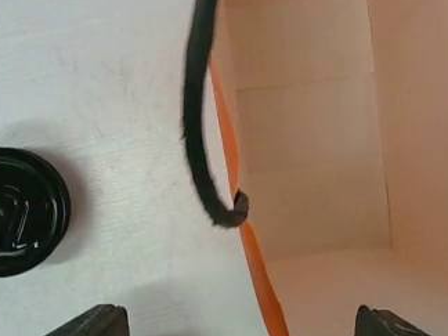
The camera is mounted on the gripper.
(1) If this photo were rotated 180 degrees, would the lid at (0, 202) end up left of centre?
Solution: no
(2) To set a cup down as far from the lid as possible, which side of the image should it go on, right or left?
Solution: right
